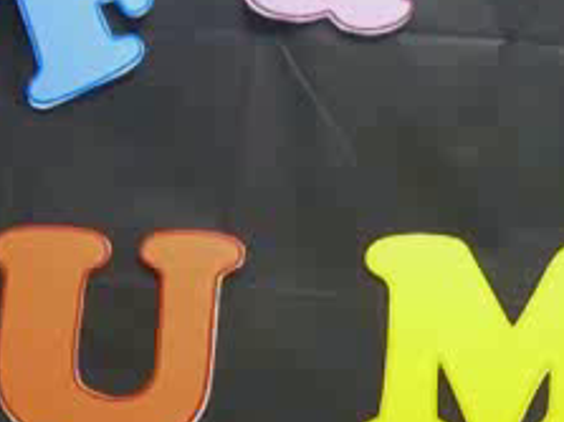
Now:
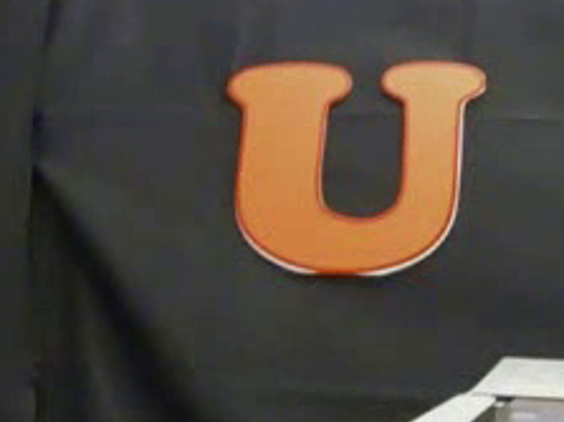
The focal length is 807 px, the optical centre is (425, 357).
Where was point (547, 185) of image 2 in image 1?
[304, 363]
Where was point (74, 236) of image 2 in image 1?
out of view
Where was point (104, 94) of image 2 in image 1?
out of view
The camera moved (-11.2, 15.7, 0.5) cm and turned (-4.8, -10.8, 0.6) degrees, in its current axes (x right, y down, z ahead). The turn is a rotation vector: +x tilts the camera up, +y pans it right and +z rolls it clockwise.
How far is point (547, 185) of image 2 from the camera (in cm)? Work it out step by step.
In image 1: (304, 363)
Lens distortion: too large to triangulate
Estimated depth ≈ 91.2 cm
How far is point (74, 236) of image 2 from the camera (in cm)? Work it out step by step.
In image 1: out of view, so can't triangulate
Estimated depth ≈ 90.5 cm
